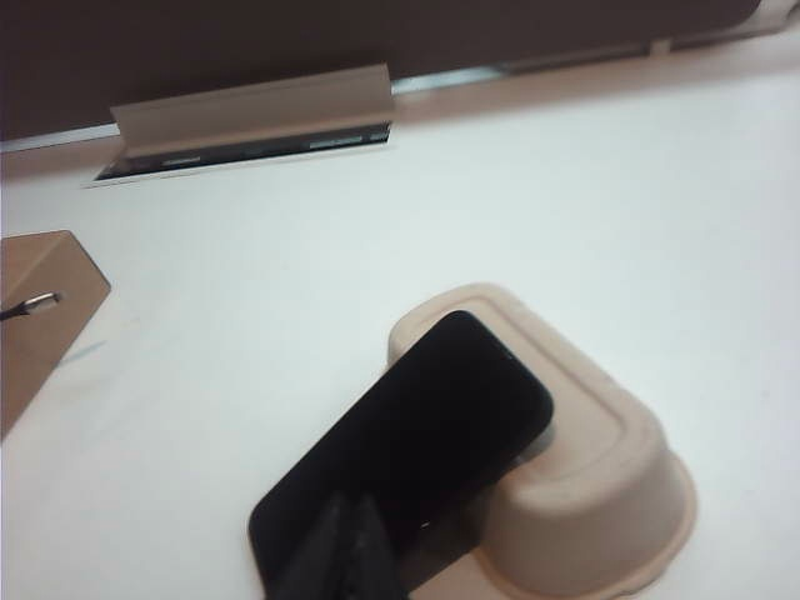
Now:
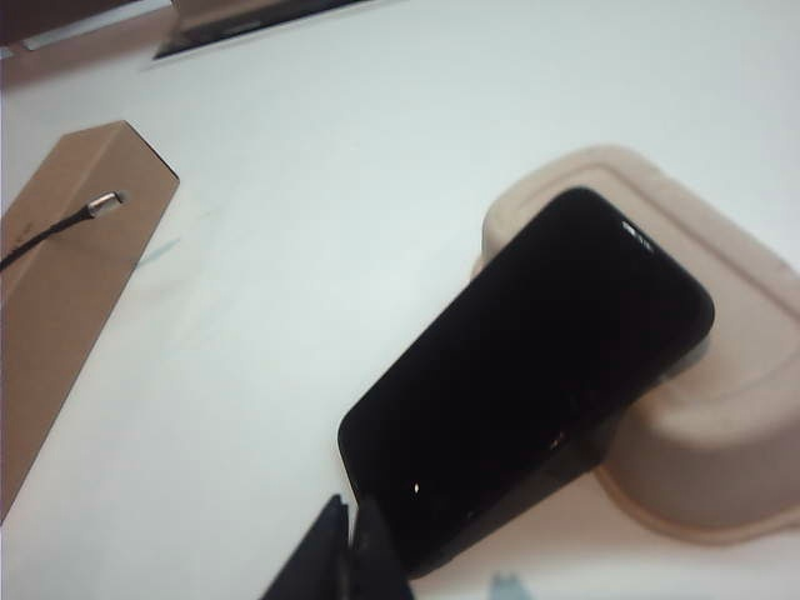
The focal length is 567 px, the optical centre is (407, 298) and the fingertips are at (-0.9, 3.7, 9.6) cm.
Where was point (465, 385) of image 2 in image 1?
[368, 468]
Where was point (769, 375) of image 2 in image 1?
[596, 460]
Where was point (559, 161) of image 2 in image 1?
[450, 293]
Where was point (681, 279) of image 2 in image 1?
[530, 380]
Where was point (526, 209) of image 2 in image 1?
[423, 326]
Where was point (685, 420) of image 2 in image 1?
[536, 494]
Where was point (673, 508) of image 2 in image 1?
[531, 578]
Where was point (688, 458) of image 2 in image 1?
[539, 526]
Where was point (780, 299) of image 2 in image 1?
[604, 402]
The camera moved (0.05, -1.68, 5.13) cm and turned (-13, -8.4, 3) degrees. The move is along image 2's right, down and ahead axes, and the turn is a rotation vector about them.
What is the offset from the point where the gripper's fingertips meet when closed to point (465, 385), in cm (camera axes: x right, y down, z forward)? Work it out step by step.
Same point in image 1: (368, 468)
Lens distortion: small
Without the rotation = (368, 468) rotated by (13, 8.4, -3) degrees = (457, 334)
Disparity in y = 334 - 385 = -51 px
Pixels from centre = 334 - 298 = 36 px
Depth = (focal length * move down - pixels from centre * move ahead) / disparity = (567 * (-1.68) - 36 * 5.13) / (-51) = (-952.56 - 184.68) / (-51) = -1137.24 / (-51) = 22.3 cm
Right of the camera = (x - centre x) * depth / focal length = (465 - 407) * 22.3 / 567 = 2.3 cm
Down from the camera = (y - centre y) * depth / focal length = (385 - 298) * 22.3 / 567 = 3.4 cm
Offset = (right, down, depth) - fingertips = (2.3, 3.4, 22.3) - (-0.9, 3.7, 9.6) = (3.2, -0.3, 12.7) cm
Would the fingertips close on that exact spot? no
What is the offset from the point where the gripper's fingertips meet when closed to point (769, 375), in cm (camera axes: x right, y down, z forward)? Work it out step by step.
Same point in image 1: (596, 460)
Lens distortion: small
Without the rotation = (596, 460) rotated by (13, 8.4, -3) degrees = (690, 320)
Disparity in x = 690 - 769 = -79 px
Pixels from centre = 690 - 407 = 283 px
Depth = (focal length * move right - pixels from centre * move ahead) / disparity = (567 * 0.05 - 283 * 5.13) / (-79) = (28.35 - 1451.79) / (-79) = -1423.44 / (-79) = 18.0 cm
Right of the camera = (x - centre x) * depth / focal length = (769 - 407) * 18.0 / 567 = 11.5 cm
Down from the camera = (y - centre y) * depth / focal length = (375 - 298) * 18.0 / 567 = 2.4 cm
Offset = (right, down, depth) - fingertips = (11.5, 2.4, 18.0) - (-0.9, 3.7, 9.6) = (12.4, -1.3, 8.4) cm
Would the fingertips close on that exact spot? no
